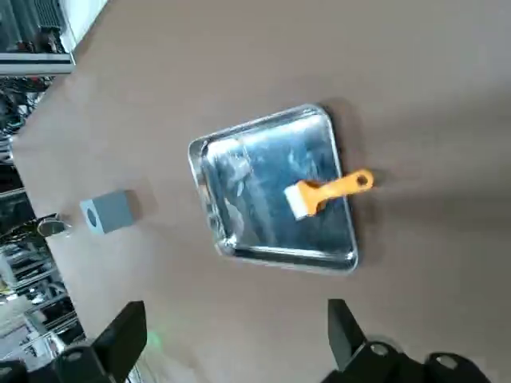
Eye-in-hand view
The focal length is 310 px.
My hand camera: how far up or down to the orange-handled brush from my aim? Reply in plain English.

About 3.3 centimeters up.

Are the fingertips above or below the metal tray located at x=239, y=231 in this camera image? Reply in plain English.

In the camera image, the fingertips are below the metal tray located at x=239, y=231.

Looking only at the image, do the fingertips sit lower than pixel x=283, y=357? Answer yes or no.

No.

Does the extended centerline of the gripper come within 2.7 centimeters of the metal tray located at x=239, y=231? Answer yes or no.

No.

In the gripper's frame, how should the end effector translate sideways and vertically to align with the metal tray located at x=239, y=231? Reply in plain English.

Shift 2.2 centimeters left and 5.2 centimeters down.

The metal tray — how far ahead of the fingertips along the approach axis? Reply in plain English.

Close to 35.7 centimeters.

